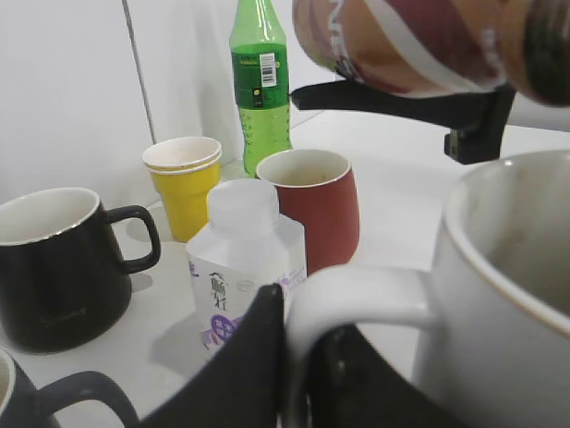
the point at (95, 156) depth value (inches): 17.6
Euclidean distance the point at (145, 43) to the point at (91, 284) (inches): 10.4
est. distance the point at (542, 171) to the point at (14, 263) (inches): 11.8
closer: the point at (145, 43) or the point at (14, 263): point at (14, 263)
distance from camera to the point at (91, 284) (inches): 12.5
camera-to-point at (251, 165) distance (inches): 21.1
camera depth of the point at (542, 171) (inches): 4.3
